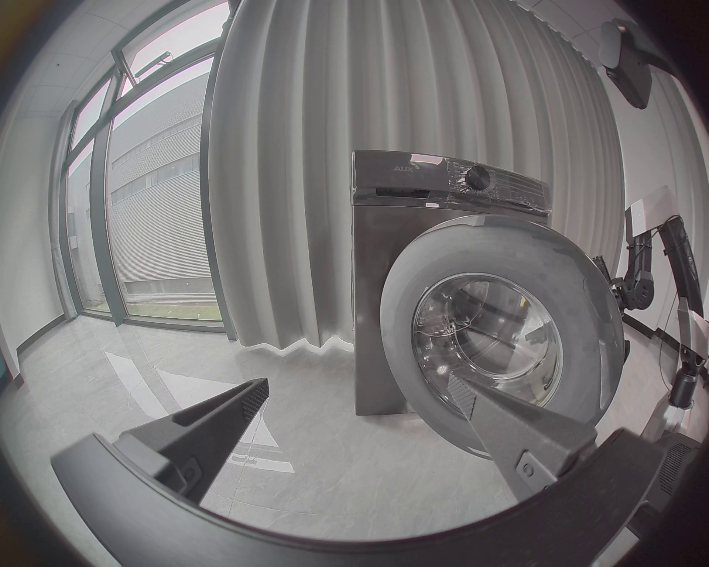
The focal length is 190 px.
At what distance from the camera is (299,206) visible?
78.1cm

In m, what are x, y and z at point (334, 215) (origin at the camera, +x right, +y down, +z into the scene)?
(-0.089, -0.311, 0.844)

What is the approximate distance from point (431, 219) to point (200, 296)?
1.548 metres

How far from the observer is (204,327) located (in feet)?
3.826

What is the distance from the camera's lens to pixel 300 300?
96.0 cm

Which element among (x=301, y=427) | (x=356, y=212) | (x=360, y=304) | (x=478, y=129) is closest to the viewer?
(x=356, y=212)

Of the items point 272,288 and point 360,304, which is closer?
point 360,304

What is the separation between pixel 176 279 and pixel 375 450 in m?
1.662

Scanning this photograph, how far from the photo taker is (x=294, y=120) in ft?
2.139

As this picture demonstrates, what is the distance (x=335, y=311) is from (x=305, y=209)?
525 millimetres

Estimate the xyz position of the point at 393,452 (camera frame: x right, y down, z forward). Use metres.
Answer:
(0.130, 0.559, 0.500)

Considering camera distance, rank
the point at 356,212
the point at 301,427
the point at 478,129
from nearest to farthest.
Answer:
the point at 356,212 → the point at 301,427 → the point at 478,129

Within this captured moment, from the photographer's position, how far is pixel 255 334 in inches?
39.99

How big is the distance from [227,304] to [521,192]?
129.9 centimetres

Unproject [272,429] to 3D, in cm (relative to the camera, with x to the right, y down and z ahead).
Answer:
(-30.2, 54.2, 57.5)

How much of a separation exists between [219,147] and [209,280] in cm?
84.7

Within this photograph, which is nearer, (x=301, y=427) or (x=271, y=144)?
(x=301, y=427)

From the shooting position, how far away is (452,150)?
749 millimetres

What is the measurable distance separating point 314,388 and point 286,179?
947mm

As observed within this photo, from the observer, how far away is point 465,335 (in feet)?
1.815

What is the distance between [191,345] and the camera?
1.012m

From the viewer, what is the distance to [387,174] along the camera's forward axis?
375mm

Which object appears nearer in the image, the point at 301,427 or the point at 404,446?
the point at 404,446
